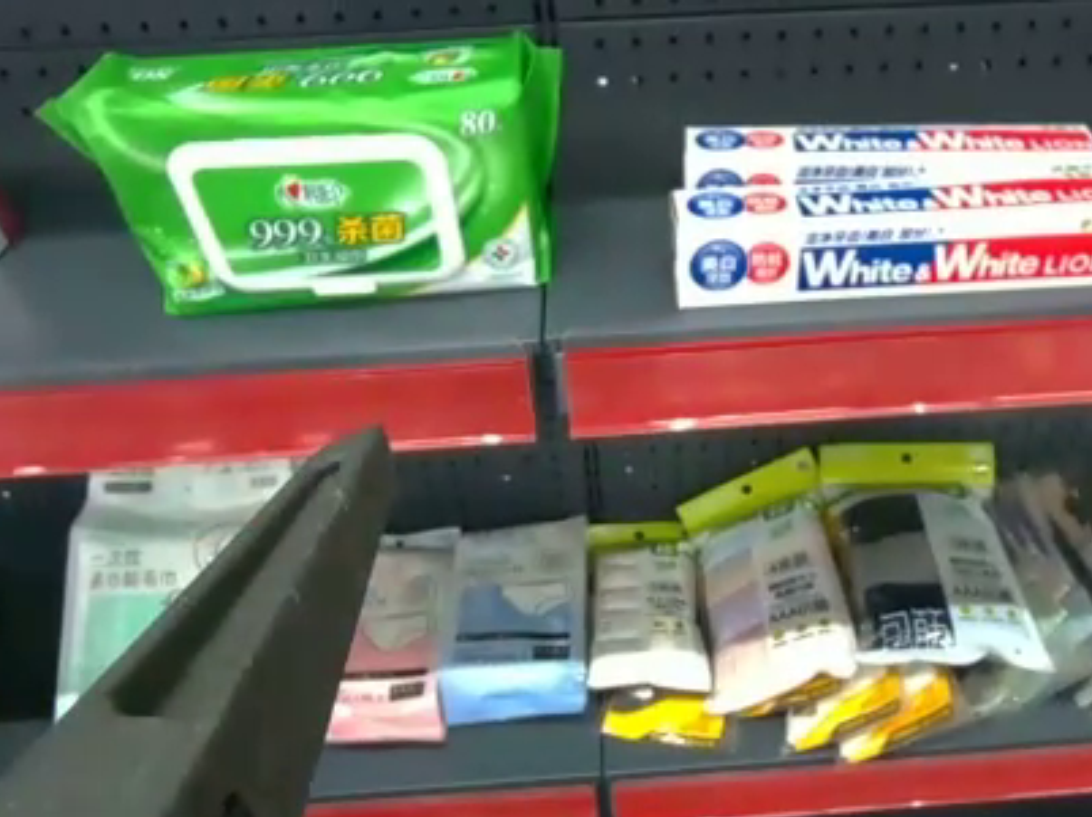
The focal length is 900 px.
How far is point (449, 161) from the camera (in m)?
0.372
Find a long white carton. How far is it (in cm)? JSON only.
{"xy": [778, 242], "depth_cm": 38.5}
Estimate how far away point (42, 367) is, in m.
0.390
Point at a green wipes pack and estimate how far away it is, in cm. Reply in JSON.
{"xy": [330, 172], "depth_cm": 36.6}
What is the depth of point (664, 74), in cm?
58.1
